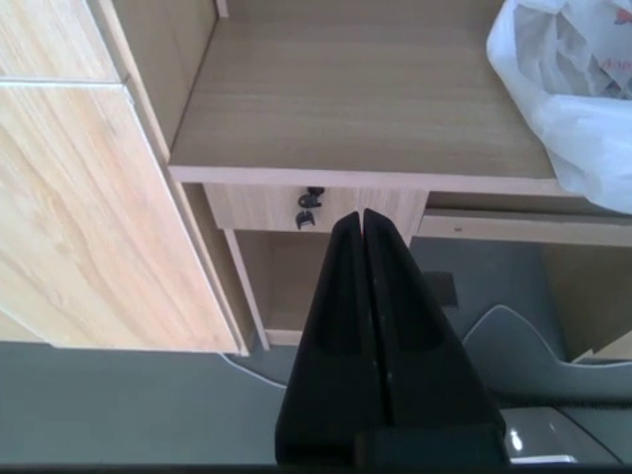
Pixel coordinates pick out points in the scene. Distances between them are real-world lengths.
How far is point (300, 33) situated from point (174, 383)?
32.19 inches

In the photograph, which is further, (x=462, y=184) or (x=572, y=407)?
(x=572, y=407)

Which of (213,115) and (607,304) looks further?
(607,304)

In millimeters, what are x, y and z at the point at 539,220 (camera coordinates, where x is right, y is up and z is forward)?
(292, 21, 566)

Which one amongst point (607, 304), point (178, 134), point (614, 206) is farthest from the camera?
point (607, 304)

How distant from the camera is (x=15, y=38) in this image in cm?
37.0

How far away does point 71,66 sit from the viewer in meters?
0.39

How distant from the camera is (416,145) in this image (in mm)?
499

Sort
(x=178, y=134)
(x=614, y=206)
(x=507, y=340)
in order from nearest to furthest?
(x=614, y=206) → (x=178, y=134) → (x=507, y=340)

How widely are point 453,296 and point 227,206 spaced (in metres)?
0.76

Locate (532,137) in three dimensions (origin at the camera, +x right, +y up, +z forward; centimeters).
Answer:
(25.6, 11.8, 51.3)

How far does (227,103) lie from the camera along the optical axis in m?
0.54

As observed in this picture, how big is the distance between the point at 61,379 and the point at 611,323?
1250 mm

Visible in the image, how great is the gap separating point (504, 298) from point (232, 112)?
90.3 cm

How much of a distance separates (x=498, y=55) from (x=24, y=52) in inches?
21.57

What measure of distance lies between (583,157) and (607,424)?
813mm

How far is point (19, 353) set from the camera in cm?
106.5

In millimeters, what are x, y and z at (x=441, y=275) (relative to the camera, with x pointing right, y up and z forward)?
(332, -106, 1150)

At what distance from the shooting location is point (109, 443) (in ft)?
3.09

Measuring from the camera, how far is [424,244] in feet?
4.02

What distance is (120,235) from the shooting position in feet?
1.97

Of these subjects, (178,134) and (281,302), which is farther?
(281,302)

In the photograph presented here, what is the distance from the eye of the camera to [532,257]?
1203mm
